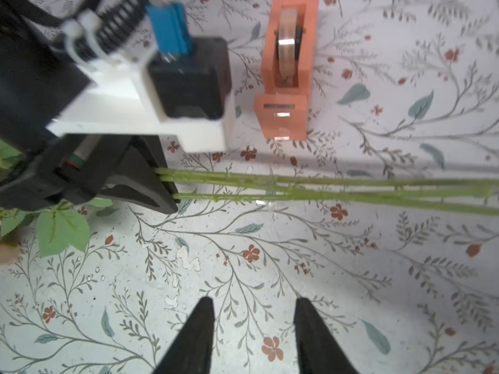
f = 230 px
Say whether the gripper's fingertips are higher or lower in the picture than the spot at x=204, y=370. The gripper's fingertips are higher in the picture.
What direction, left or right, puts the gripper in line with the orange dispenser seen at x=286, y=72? I'm going with right.
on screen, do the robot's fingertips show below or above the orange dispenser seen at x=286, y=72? The robot's fingertips appear below the orange dispenser seen at x=286, y=72 in the photo.
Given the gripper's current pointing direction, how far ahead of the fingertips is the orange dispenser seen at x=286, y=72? Still 164 millimeters.
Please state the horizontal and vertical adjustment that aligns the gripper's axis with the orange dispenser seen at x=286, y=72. Move the gripper 27 millimeters right and 80 millimeters up.
